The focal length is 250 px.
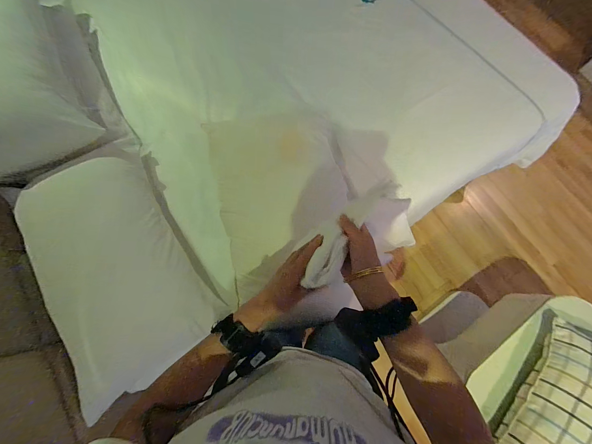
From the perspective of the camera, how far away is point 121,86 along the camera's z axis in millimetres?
976

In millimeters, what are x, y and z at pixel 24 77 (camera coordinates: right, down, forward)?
(-923, -492, 858)

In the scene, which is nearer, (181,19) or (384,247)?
(384,247)

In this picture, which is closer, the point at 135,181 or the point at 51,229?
the point at 51,229

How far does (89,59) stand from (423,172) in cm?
146.0

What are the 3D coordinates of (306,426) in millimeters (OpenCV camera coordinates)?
(9, 183, 226)

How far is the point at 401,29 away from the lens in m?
1.012

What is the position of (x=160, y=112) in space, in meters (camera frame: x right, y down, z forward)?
(-0.518, -0.417, 0.960)

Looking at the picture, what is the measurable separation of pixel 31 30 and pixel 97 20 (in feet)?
1.092

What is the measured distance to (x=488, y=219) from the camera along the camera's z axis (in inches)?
53.53

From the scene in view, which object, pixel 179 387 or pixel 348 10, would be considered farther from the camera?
pixel 348 10

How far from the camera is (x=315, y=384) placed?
12.59 inches

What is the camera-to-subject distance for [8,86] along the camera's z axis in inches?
32.95

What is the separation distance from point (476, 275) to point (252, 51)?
4.945 feet

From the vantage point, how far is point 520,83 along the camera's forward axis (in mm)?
1065

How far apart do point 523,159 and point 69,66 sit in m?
1.902

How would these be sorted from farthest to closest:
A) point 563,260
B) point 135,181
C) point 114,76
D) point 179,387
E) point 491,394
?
point 563,260, point 114,76, point 135,181, point 491,394, point 179,387

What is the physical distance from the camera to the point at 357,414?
0.862 feet

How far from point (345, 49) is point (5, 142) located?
1271 mm

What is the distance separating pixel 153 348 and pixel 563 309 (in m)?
1.169

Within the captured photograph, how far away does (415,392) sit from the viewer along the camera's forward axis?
0.311m

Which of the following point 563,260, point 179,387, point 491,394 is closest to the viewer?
point 179,387

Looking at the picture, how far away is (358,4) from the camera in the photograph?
3.555 feet
